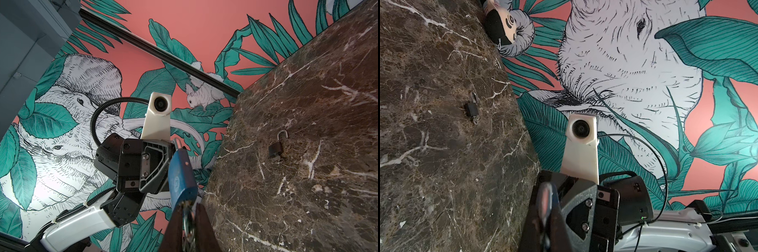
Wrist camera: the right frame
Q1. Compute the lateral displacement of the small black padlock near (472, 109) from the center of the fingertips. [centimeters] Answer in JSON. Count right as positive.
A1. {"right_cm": -16.8}

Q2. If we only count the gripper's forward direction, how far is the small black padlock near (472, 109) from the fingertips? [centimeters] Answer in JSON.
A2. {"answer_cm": 31.6}

